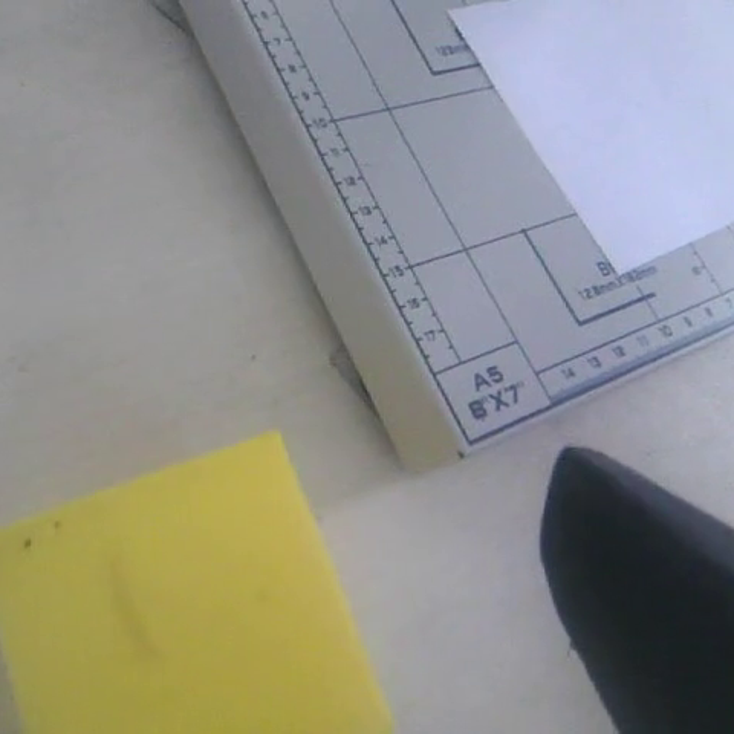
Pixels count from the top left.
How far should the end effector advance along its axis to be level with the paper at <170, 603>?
Still 11mm.
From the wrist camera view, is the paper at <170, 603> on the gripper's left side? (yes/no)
yes
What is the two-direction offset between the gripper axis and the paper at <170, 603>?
It's 22mm left and 23mm down.
